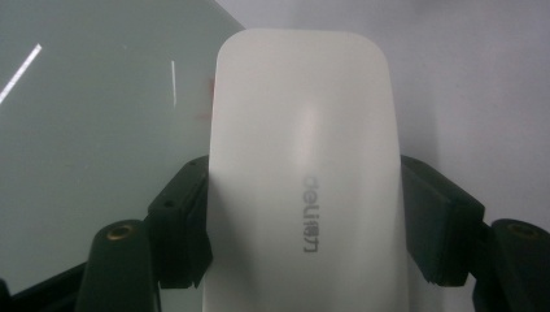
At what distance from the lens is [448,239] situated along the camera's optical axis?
6.5 cm

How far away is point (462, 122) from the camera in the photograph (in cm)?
15.0

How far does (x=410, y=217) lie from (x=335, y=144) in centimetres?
2.9

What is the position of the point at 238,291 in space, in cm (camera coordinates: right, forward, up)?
(-1.0, 7.4, -3.6)

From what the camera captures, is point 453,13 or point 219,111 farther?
point 453,13

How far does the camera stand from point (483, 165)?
0.445 ft

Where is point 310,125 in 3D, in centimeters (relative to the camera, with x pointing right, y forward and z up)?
(1.0, 8.3, 0.9)

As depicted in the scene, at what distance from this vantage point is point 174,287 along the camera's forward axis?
0.07 m

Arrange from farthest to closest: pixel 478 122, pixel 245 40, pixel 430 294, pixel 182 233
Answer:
1. pixel 478 122
2. pixel 430 294
3. pixel 245 40
4. pixel 182 233

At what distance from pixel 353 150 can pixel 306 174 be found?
16 millimetres

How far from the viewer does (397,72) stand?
0.18 metres

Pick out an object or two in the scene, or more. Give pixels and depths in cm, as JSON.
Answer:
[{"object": "eraser", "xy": [305, 169], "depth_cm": 7.9}]

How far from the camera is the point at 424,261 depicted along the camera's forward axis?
0.07m

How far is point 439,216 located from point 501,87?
0.13m

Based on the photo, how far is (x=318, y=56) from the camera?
9.0 centimetres

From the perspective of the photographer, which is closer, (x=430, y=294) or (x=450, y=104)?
(x=430, y=294)

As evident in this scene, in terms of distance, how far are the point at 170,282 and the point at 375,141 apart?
0.07 m

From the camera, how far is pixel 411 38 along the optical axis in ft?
0.63
